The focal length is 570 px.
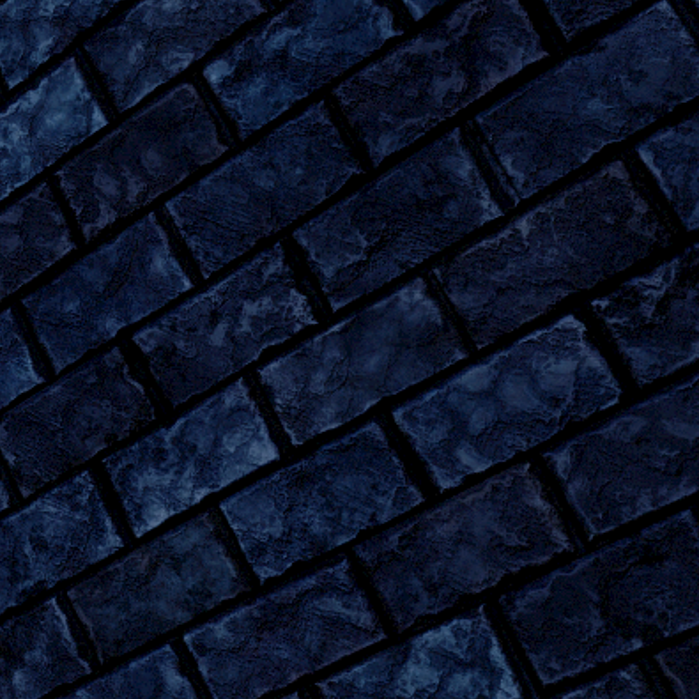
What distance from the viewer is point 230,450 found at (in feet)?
3.47

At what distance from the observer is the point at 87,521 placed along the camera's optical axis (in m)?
1.10

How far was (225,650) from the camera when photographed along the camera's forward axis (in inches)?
40.3

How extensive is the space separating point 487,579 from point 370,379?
405mm

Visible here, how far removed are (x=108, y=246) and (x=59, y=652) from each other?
83 cm

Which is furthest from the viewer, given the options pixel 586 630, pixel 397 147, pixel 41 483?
pixel 41 483

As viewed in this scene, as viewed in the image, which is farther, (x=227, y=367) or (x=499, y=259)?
(x=227, y=367)

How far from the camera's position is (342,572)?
1000 millimetres

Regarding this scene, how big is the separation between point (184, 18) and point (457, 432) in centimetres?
95

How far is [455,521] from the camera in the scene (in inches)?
38.4

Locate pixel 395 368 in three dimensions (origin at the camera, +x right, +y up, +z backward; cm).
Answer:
(8, -4, -102)

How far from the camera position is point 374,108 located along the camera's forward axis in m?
1.07

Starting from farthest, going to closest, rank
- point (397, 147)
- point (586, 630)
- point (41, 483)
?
1. point (41, 483)
2. point (397, 147)
3. point (586, 630)

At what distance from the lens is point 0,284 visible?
1.18 metres

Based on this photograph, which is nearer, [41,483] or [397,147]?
[397,147]

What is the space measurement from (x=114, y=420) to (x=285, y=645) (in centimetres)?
55

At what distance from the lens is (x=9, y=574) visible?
112 centimetres

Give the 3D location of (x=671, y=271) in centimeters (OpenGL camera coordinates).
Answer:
(53, 12, -95)

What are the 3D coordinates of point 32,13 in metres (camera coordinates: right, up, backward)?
(-0.65, 0.68, -1.22)

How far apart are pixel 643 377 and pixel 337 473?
1.78 ft

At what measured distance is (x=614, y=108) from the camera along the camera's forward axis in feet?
3.27

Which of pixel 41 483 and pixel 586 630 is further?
pixel 41 483

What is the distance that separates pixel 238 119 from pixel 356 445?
65 cm
